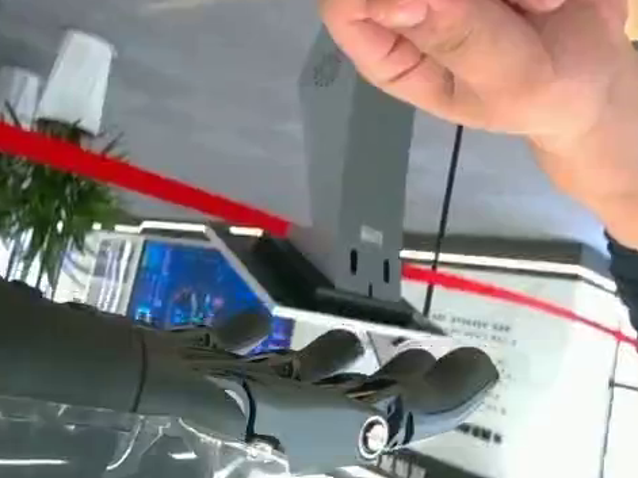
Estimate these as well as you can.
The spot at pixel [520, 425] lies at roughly 4.82 meters from the camera.
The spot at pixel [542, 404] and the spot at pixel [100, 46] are 4.13 meters apart.
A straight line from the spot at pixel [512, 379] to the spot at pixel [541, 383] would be 0.25 meters long.
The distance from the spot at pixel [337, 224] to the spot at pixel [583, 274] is 4.31 meters.
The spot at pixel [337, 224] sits 1.13 meters from the camera.
